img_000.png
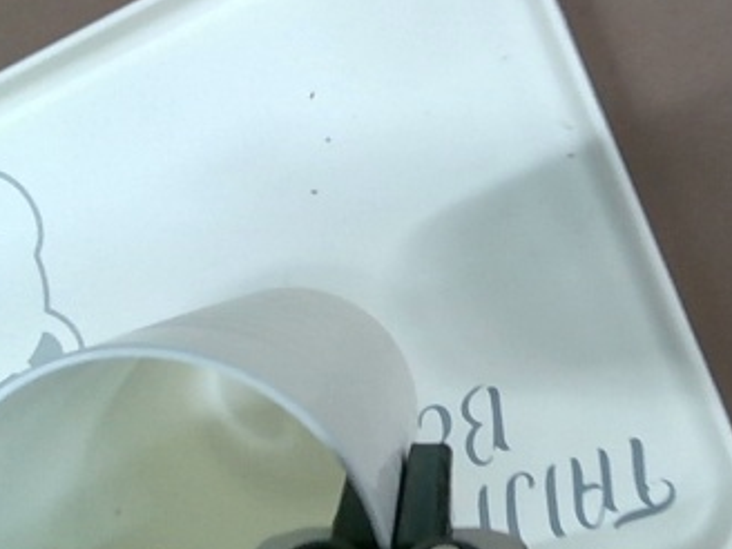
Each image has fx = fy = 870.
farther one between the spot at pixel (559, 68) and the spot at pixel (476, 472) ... the spot at pixel (476, 472)
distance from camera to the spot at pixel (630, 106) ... 23.7 centimetres
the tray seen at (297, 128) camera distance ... 26.8 centimetres
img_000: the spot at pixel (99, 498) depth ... 19.0 centimetres
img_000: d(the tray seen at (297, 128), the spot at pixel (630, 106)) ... 10.1 centimetres
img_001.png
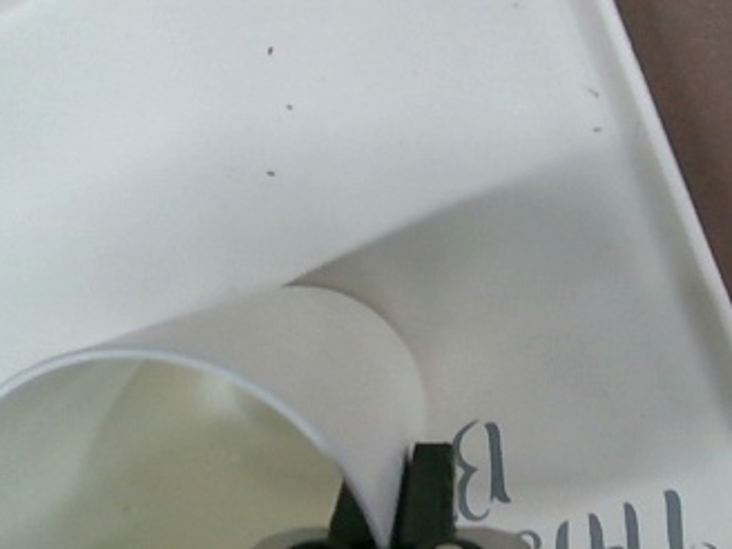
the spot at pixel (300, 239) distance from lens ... 21.8 centimetres
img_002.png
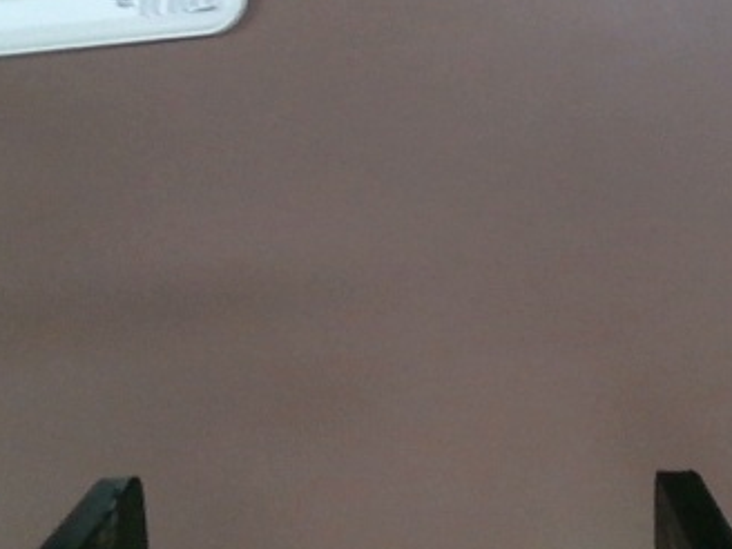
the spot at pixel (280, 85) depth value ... 68.2 centimetres
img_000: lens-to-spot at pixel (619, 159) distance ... 23.6 centimetres
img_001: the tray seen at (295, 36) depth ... 20.6 centimetres
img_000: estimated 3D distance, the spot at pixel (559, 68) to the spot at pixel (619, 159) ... 3.1 centimetres
